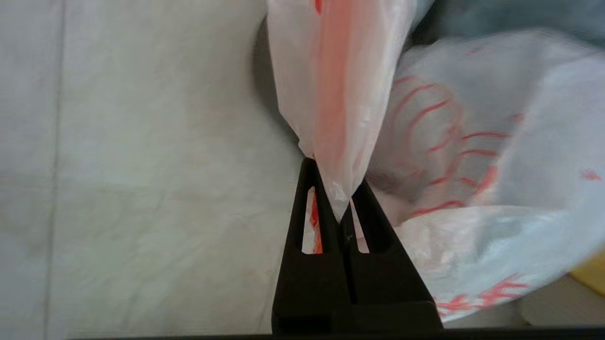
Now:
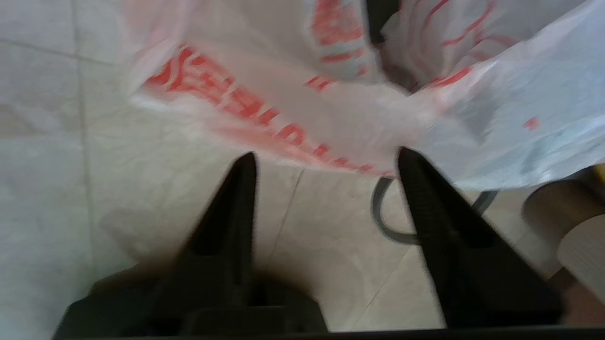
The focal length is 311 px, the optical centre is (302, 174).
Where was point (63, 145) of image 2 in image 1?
[24, 271]
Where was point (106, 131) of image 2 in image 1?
[76, 250]
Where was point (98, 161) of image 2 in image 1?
[64, 282]
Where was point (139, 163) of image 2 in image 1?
[109, 278]
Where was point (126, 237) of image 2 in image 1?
out of view
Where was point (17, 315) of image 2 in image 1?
out of view
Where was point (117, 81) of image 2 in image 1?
[93, 201]
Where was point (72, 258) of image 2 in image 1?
out of view
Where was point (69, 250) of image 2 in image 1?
out of view
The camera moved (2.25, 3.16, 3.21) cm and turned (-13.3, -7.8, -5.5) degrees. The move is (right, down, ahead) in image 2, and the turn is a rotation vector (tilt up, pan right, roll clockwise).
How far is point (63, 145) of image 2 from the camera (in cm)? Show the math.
In image 1: (24, 271)
Lens distortion: small
Corrected for the turn = (24, 271) rotated by (13.3, 7.8, 5.5) degrees = (96, 169)
Parallax in x = 96 − 63 = 33 px
Pixels from centre = 96 − 302 = -206 px
Depth = (focal length × move right − pixels from centre × move ahead) / parallax = (311 × 2.25 − (-206) × 3.21) / 33 = (699.75 − (-661.26)) / 33 = 1361.01 / 33 = 41.2 cm
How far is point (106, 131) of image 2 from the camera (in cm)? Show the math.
In image 1: (76, 250)
Lens distortion: small
Corrected for the turn = (76, 250) rotated by (13.3, 7.8, 5.5) degrees = (137, 156)
Parallax in x = 137 − 106 = 31 px
Pixels from centre = 137 − 302 = -165 px
Depth = (focal length × move right − pixels from centre × move ahead) / parallax = (311 × 2.25 − (-165) × 3.21) / 31 = (699.75 − (-529.65)) / 31 = 1229.4 / 31 = 39.7 cm
